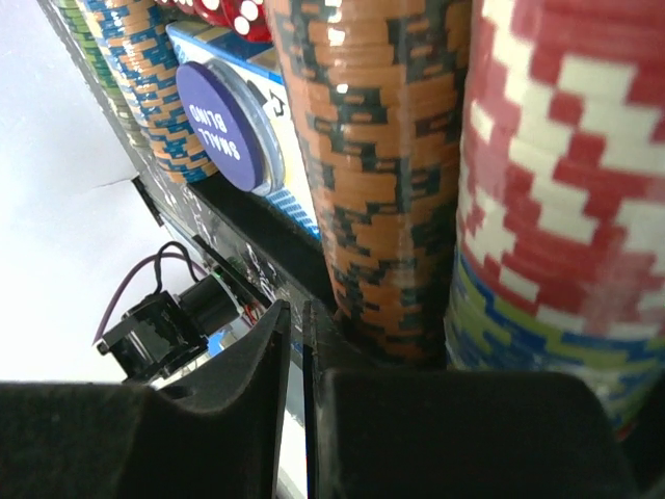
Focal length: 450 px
What is the depth value of the surface at 621,192? Reply in plain English.
=> I'd estimate 4.5 cm.
what depth is the surface at 283,341 at
Reply in plain English.
=> 13.1 cm.
how far past the surface at 182,460 is the surface at 223,381, depth-wise
Reply in plain English.
=> The surface at 223,381 sits 3.0 cm further back.
